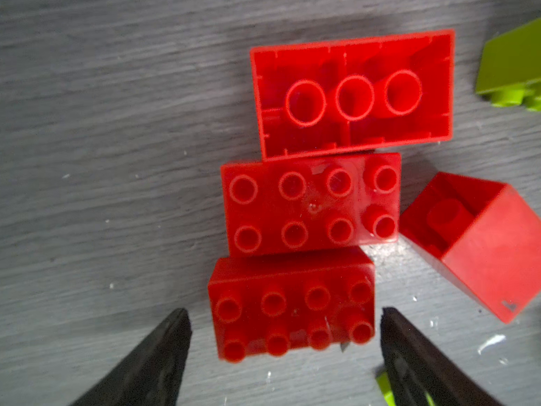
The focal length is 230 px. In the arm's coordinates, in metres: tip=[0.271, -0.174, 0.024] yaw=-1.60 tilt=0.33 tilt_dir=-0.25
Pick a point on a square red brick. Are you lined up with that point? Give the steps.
Square red brick: pixel (483, 243)
Where the gripper would land: (280, 324)
Gap right in the picture ≈ 0.066 m
Gap up in the picture ≈ 0.035 m
Picture right, in the arm's axes = (cos(yaw), sin(yaw)) = (cos(-1.60), sin(-1.60)) = (-0.029, -1.000)
Picture up, in the arm's axes = (-sin(yaw), cos(yaw)) = (1.000, -0.029)
Move = gap right × picture right + gap up × picture up = 0.066 × (-0.029, -1.000) + 0.035 × (1.000, -0.029) = (0.033, -0.067) m
New position = tip + move = (0.271, -0.174) + (0.033, -0.067) = (0.304, -0.241) m
Distance to move = √(0.033² + (-0.067)²) = 0.075 m
Lined up (within 0.02 m)? 0.075 ≥ 0.02, so no
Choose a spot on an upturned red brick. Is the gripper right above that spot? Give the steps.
Upturned red brick: pixel (351, 94)
Where the gripper would land: (280, 324)
Gap right in the picture ≈ 0.024 m
Gap up in the picture ≈ 0.082 m
Picture right, in the arm's axes = (cos(yaw), sin(yaw)) = (cos(-1.60), sin(-1.60)) = (-0.029, -1.000)
Picture up, in the arm's axes = (-sin(yaw), cos(yaw)) = (1.000, -0.029)
Move = gap right × picture right + gap up × picture up = 0.024 × (-0.029, -1.000) + 0.082 × (1.000, -0.029) = (0.081, -0.026) m
New position = tip + move = (0.271, -0.174) + (0.081, -0.026) = (0.352, -0.200) m
Distance to move = √(0.081² + (-0.026)²) = 0.085 m
Lined up (within 0.02 m)? 0.085 ≥ 0.02, so no
